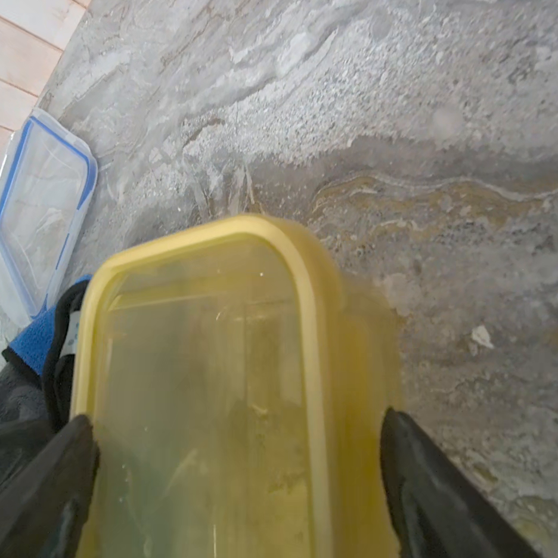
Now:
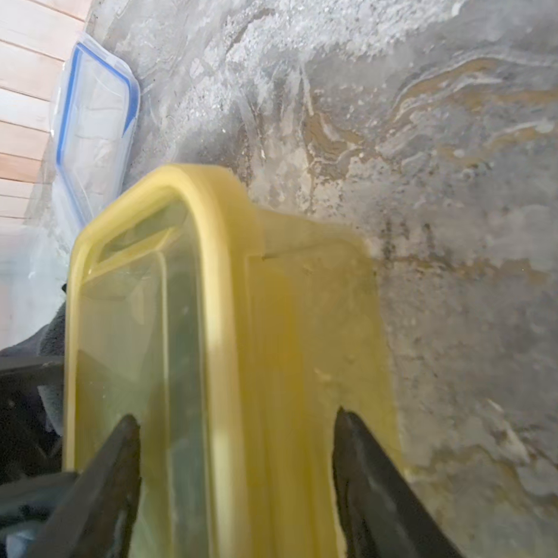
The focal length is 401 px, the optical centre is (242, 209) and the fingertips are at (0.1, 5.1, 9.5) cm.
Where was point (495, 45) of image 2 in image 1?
[372, 169]
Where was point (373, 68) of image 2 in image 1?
[298, 174]
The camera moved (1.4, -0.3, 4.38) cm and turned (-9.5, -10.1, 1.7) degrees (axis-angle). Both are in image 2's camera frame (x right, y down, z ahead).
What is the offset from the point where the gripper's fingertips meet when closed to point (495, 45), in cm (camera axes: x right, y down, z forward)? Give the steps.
In image 1: (372, 169)
Lens distortion: small, but non-square pixels can throw off triangulation
Estimated depth ≈ 11.0 cm
Right of the camera ≈ 7.0 cm
Down from the camera ≈ -4.2 cm
From the fingertips = (right, down, depth) − fingertips = (7.0, -4.2, 11.0) − (0.1, 5.1, 9.5) = (6.9, -9.3, 1.5) cm
Between the fingers? no
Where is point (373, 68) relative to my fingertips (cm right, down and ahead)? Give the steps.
In image 1: (298, 174)
Lens distortion: small, but non-square pixels can throw off triangulation
Estimated depth ≈ 14.2 cm
Right of the camera ≈ 4.7 cm
Down from the camera ≈ -4.7 cm
From the fingertips = (right, down, depth) − fingertips = (4.7, -4.7, 14.2) − (0.1, 5.1, 9.5) = (4.6, -9.8, 4.7) cm
Between the fingers? no
